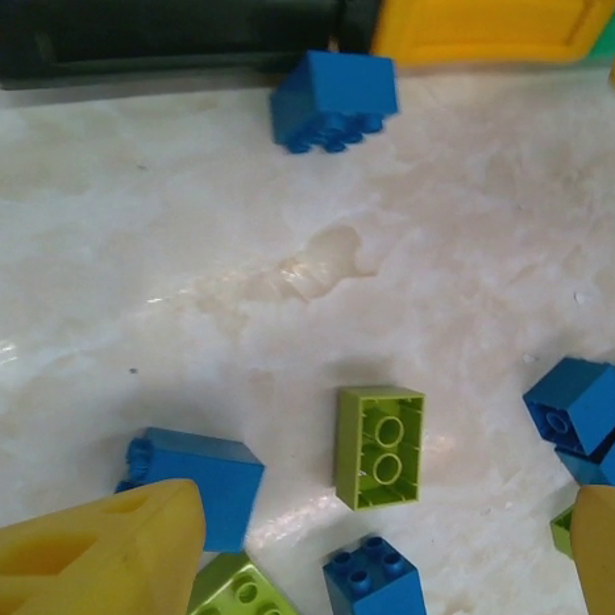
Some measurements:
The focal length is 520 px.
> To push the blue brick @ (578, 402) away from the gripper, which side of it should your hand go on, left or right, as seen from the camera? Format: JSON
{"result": "left"}
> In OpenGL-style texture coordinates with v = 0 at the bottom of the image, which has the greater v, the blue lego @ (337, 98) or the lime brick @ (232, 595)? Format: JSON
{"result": "the blue lego"}
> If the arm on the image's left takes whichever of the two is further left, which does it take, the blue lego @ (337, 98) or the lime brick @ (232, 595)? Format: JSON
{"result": "the lime brick"}
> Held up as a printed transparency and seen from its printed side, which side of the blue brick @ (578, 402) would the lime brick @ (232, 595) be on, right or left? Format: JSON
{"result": "left"}
